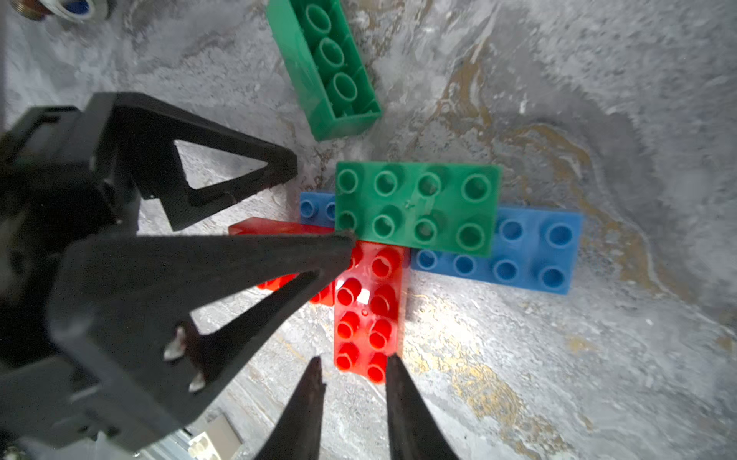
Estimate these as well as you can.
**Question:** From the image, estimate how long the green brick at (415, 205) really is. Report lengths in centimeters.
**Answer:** 6.3 cm

